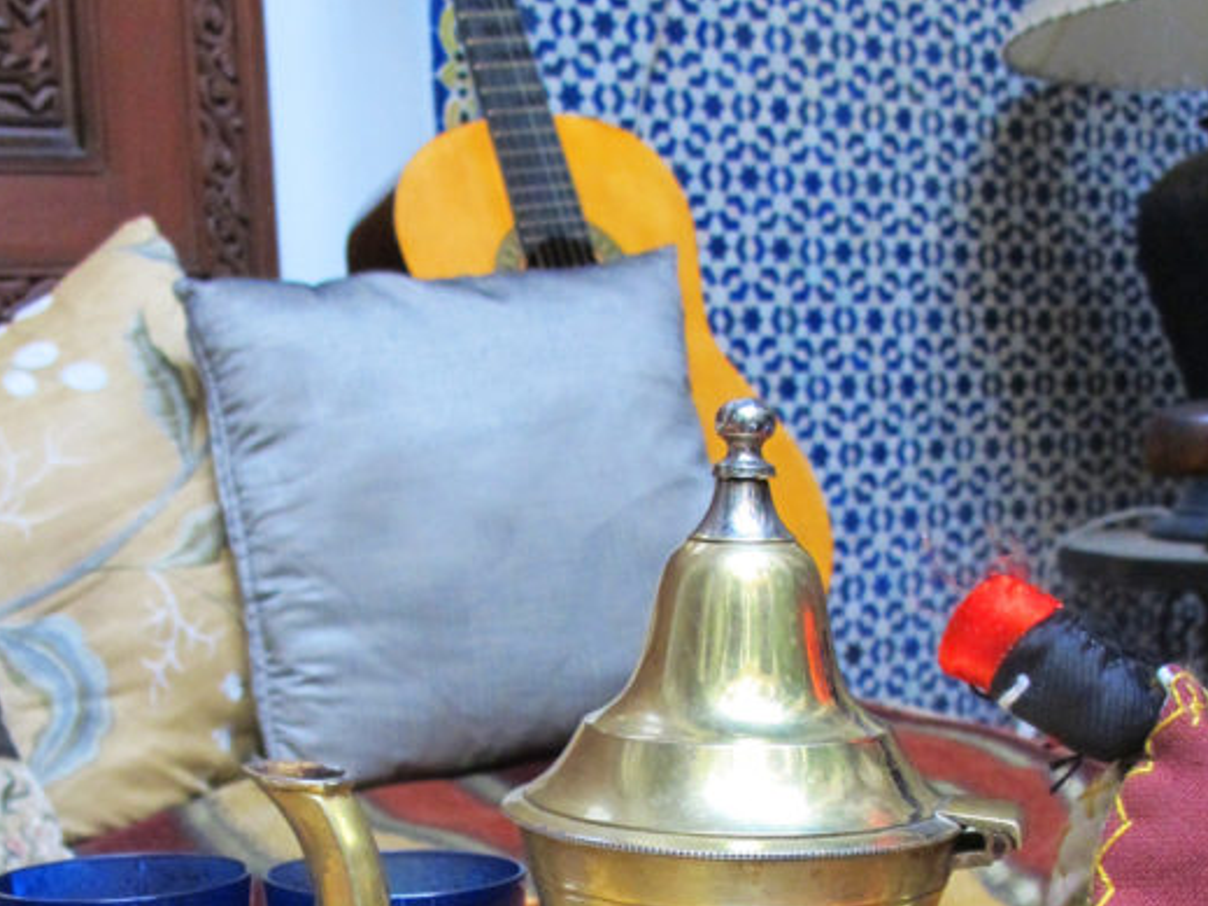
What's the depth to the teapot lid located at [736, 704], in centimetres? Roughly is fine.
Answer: 60 centimetres
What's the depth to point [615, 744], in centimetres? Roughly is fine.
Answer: 60 centimetres
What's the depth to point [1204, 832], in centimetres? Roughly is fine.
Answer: 61 centimetres
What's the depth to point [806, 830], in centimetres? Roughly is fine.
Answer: 59 centimetres
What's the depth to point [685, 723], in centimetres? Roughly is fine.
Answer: 60 centimetres
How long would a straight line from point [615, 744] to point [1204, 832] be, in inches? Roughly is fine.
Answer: 5 inches
